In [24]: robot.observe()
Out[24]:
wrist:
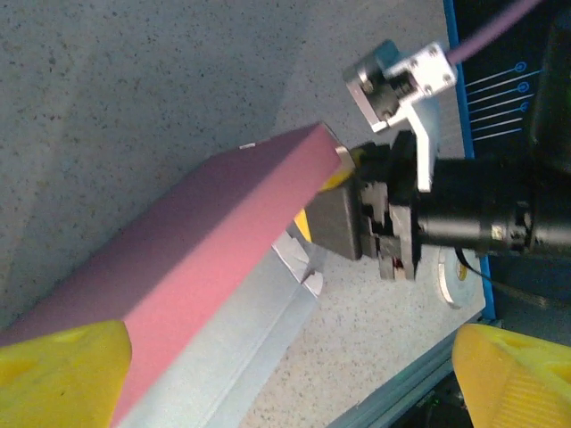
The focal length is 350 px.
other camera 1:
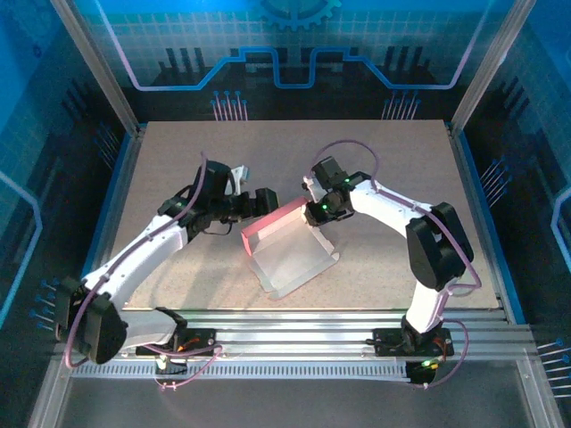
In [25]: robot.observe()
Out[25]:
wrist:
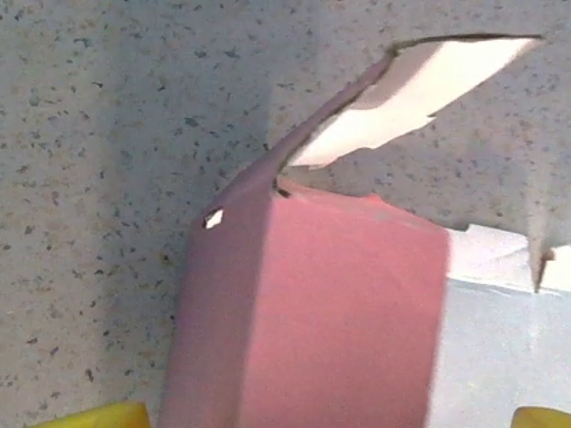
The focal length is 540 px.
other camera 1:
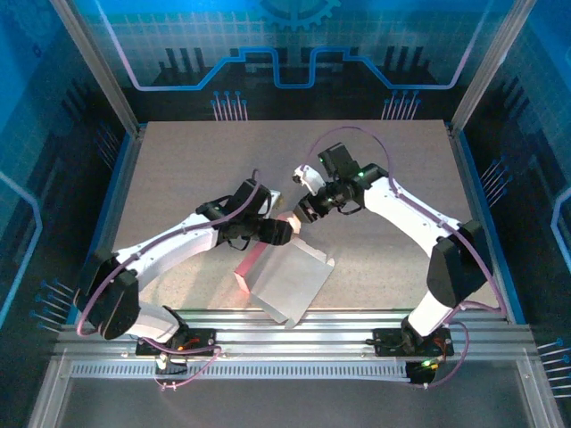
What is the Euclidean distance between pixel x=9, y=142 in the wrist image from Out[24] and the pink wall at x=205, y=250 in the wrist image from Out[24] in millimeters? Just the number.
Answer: 168
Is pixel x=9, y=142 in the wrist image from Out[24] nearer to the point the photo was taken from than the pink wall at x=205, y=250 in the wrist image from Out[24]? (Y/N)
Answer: N
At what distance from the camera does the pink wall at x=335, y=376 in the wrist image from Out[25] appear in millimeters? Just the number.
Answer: 70
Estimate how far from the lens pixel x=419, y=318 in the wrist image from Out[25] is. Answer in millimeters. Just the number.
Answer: 74
